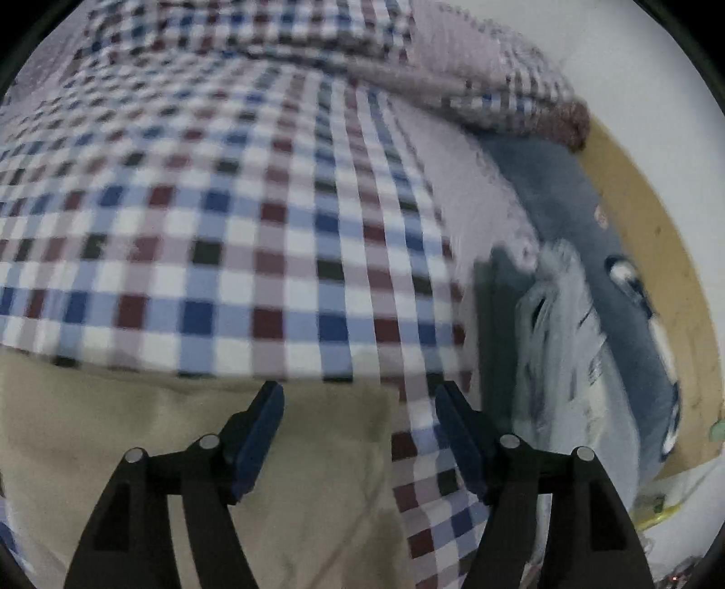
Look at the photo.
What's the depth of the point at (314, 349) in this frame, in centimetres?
19.9 cm
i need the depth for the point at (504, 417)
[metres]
0.240 m
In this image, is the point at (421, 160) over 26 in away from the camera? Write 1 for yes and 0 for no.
0
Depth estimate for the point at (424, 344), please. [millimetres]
254 mm
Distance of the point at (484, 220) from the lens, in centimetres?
39.6 cm
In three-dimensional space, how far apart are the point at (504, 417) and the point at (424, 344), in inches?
4.5 in
